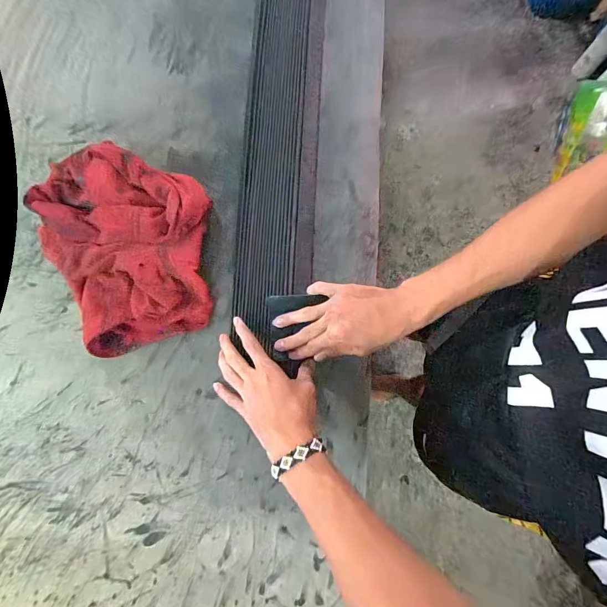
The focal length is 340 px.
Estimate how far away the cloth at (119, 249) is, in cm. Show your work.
Edges: (92, 144), (168, 338)
True size ≈ 30.2 cm
Size in pixels = √((168 - 92)² + (338 - 144)²) = 208 px
Depth = focal length × true size / size in pixels = 340 × 30.2 / 208 = 49.4 cm
